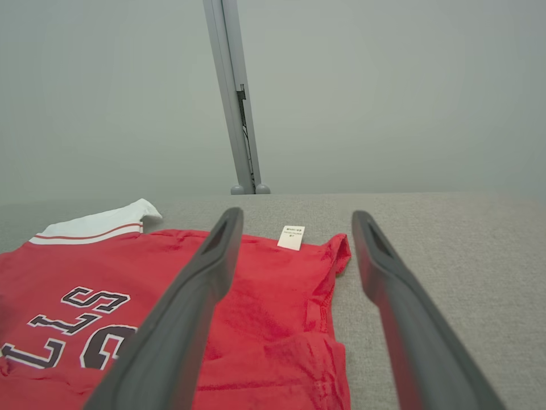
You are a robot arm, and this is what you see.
From the camera, how far is pixel (501, 139)? Estimated at 57.3 centimetres.
Let me know the depth of pixel (387, 117). Roughly 60.3 centimetres.
Where along the depth axis is the garment located at (267, 296), counting from the camera? It's about 24.5 centimetres away.
What's the distance from my viewpoint to pixel (102, 157)? 79.9 centimetres.
For this image, determine the depth of pixel (348, 339). Close to 21.6 centimetres.
